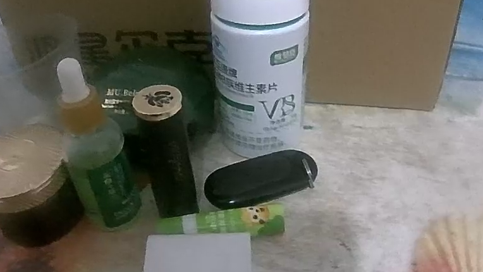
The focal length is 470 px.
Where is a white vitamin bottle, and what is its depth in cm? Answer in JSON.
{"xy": [258, 58], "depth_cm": 23.7}
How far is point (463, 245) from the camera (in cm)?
24.4
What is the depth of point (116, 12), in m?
0.285
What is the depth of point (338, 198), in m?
0.269
